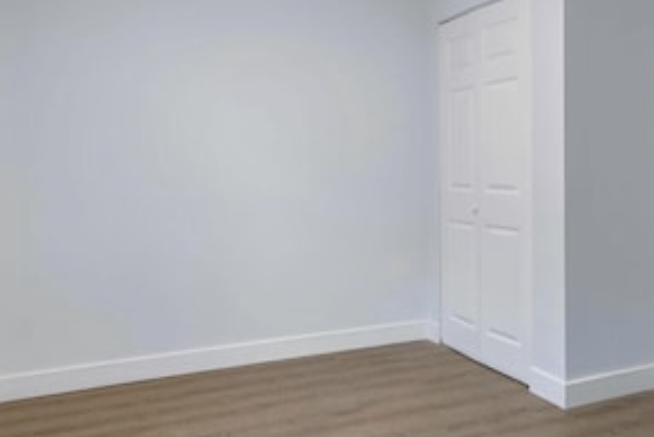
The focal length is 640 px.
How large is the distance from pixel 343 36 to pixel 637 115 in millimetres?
1909

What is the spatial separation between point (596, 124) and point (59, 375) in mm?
3187

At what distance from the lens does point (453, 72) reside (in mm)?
4118

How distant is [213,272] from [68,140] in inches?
43.5

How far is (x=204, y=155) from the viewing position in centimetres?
396

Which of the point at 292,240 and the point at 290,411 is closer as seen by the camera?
the point at 290,411

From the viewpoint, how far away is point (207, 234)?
3.99 metres

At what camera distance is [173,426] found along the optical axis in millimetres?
3178

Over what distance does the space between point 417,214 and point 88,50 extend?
229 centimetres

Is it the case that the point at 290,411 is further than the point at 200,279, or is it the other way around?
the point at 200,279

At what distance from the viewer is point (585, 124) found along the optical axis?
10.4ft

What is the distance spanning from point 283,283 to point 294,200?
0.53m

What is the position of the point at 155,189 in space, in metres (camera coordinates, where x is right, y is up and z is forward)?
(-0.98, 0.18, 3.87)

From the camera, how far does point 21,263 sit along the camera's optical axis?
3.65 m

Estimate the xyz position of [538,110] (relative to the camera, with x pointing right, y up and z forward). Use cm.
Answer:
(114, 58, 331)

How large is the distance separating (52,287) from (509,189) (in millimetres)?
2600

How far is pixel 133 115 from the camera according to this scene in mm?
3798

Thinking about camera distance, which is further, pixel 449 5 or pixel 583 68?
pixel 449 5

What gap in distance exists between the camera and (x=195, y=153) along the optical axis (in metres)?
3.93

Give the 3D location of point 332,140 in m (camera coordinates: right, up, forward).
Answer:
(0.05, 0.52, 4.22)

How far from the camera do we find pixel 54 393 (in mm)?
3697
